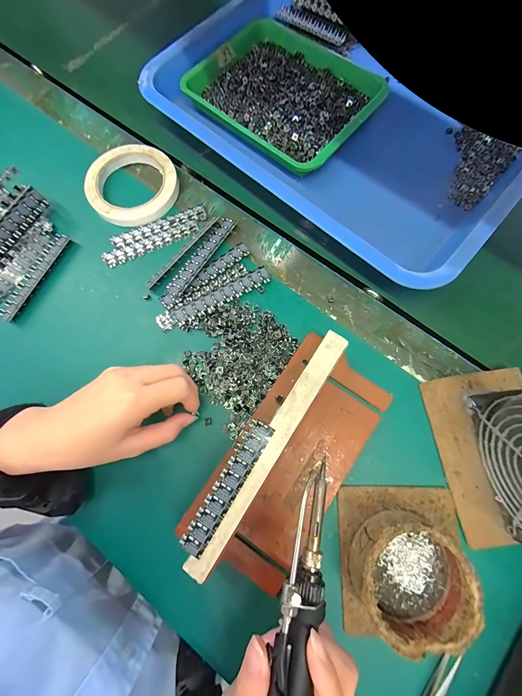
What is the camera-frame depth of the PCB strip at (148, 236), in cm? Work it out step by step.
Opposite edges: (101, 256), (207, 215)
Real size parallel to the image plane ≈ 12.9 cm
Size in pixels = sqrt((207 - 101)^2 + (256 - 215)^2) = 114 px
Focal length ≈ 280 px
Depth = focal length * real size / size in pixels = 280 * 12.9 / 114 = 31.7 cm
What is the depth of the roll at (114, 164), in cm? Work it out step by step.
Opposite edges: (83, 185), (179, 185)
Real size parallel to the image plane ≈ 11.2 cm
Size in pixels = 179 - 83 = 96 px
Depth = focal length * real size / size in pixels = 280 * 11.2 / 96 = 32.7 cm
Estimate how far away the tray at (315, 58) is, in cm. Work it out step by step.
Opposite edges: (222, 44), (351, 135)
Real size parallel to the image plane ≈ 19.9 cm
Size in pixels = sqrt((351 - 222)^2 + (135 - 44)^2) = 158 px
Depth = focal length * real size / size in pixels = 280 * 19.9 / 158 = 35.3 cm
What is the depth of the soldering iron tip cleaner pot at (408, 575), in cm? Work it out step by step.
Opposite edges: (415, 514), (415, 660)
Real size parallel to the image plane ≈ 11.4 cm
Size in pixels = 660 - 514 = 146 px
Depth = focal length * real size / size in pixels = 280 * 11.4 / 146 = 21.9 cm
